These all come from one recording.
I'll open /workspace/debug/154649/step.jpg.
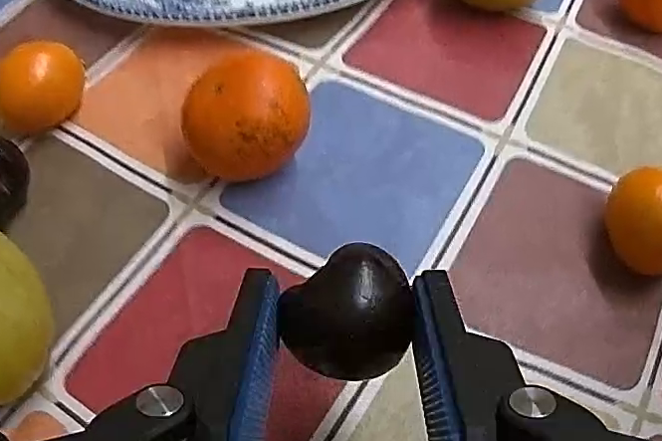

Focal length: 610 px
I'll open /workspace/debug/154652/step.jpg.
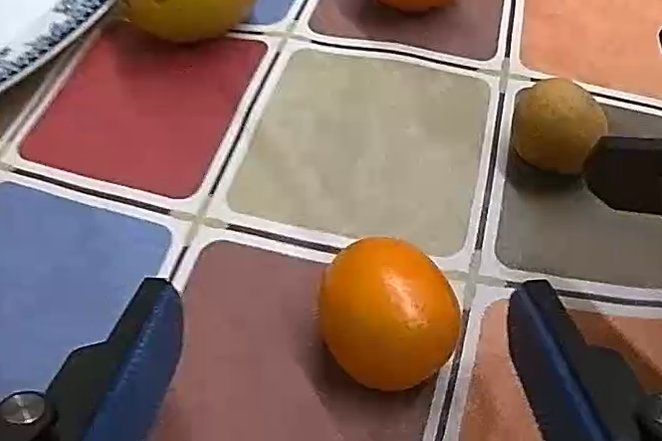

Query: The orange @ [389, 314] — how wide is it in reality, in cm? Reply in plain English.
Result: Maybe 3.0cm.
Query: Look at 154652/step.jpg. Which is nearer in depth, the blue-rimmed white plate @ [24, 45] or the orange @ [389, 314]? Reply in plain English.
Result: The orange, I think.
